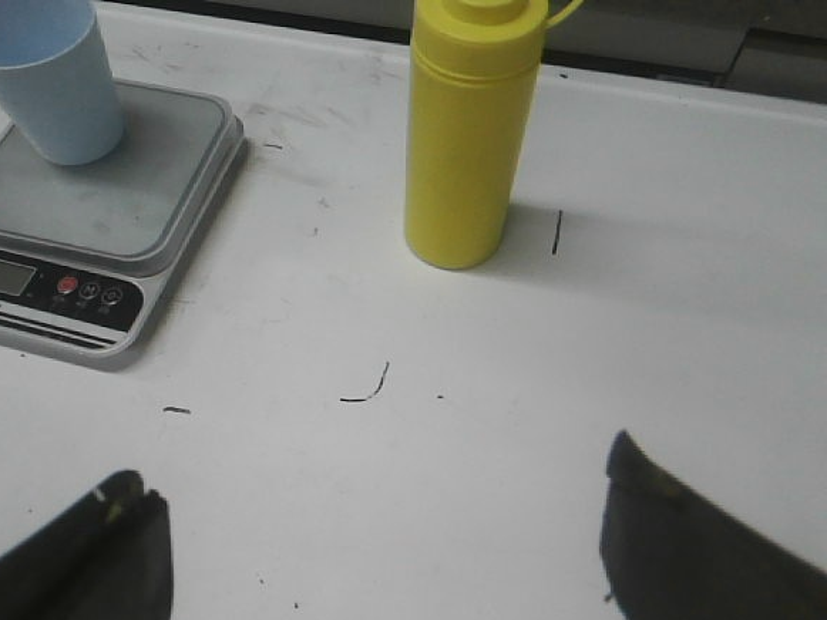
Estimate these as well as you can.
With the gripper as reference, the bottle sits to the right.
Measured against the claw, the scale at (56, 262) lies left.
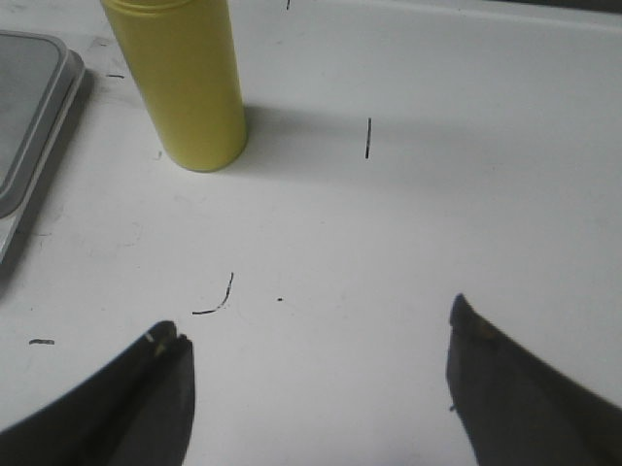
With the gripper as reference, the scale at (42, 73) sits to the left.
Measured against the claw, the bottle lies left.
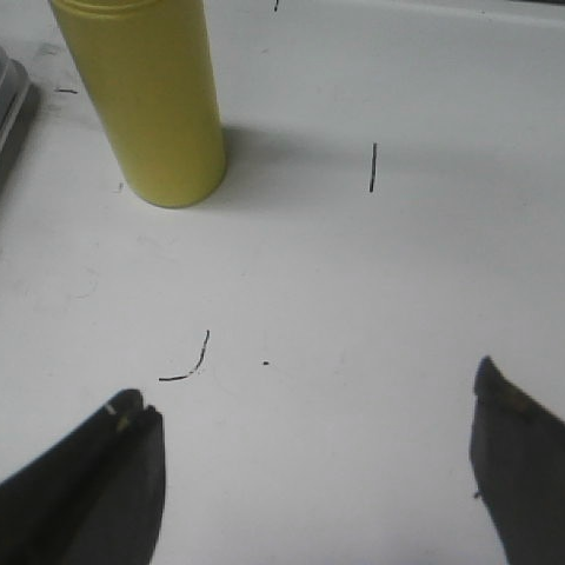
With the gripper as reference, the bottle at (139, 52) sits to the left.
